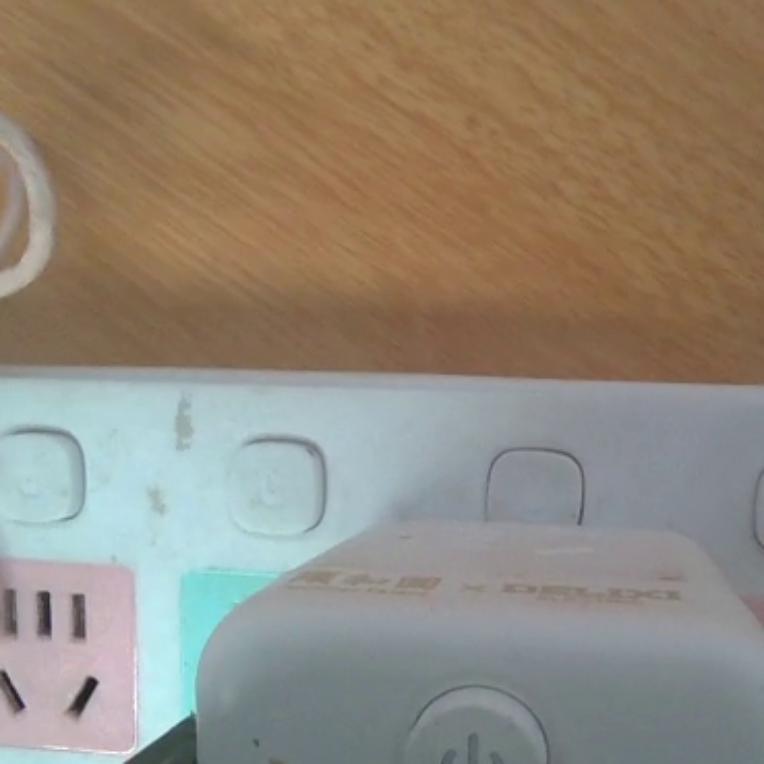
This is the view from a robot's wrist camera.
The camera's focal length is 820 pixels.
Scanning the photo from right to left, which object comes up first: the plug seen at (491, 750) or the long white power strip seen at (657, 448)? the long white power strip
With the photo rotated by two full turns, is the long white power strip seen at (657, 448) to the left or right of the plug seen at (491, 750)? right
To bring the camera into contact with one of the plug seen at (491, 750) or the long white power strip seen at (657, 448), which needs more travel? the long white power strip
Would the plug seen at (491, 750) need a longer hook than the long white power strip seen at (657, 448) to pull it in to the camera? no
